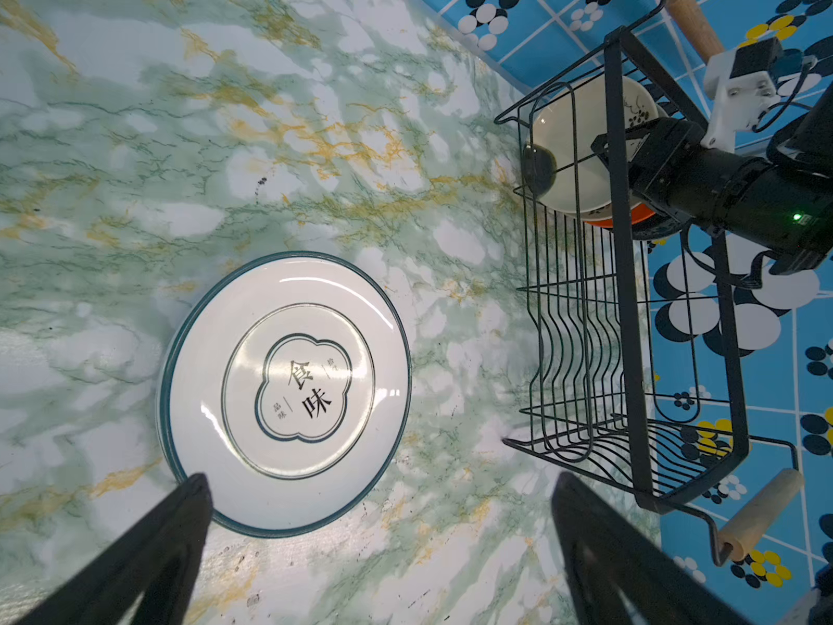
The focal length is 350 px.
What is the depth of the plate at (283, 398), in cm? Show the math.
Real size ≈ 18.0 cm
Edge pixels: (202, 299), (373, 485)
Size in the image = √((373 - 202)² + (485 - 299)²) = 253 px
Distance = focal length × real size / size in the image = 350 × 18.0 / 253 = 24.9 cm
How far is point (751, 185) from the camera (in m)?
0.281
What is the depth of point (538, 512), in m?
0.453
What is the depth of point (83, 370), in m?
0.212
